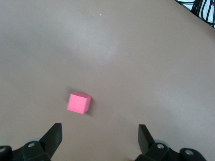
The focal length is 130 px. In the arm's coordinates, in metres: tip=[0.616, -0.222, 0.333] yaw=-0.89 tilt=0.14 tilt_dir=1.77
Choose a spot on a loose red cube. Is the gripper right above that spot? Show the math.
Loose red cube: at (79, 103)
Spot straight below the gripper: (116, 96)
Error right in the picture ≈ -0.129 m
Error up in the picture ≈ -0.016 m
Picture right, in the arm's axes = (cos(yaw), sin(yaw)) = (cos(-0.89), sin(-0.89)) = (0.629, -0.777)
Picture up, in the arm's axes = (-sin(yaw), cos(yaw)) = (0.777, 0.629)
Move = error right * picture right + error up * picture up = -0.129 * (0.629, -0.777) + (-0.016) * (0.777, 0.629) = (-0.094, 0.090) m
Goal = tip + move = (0.616, -0.222) + (-0.094, 0.090) = (0.522, -0.132) m
Distance to move = sqrt((-0.094)^2 + 0.090^2) = 0.130 m
Lined up (within 0.02 m)? 0.130 >= 0.02, so no
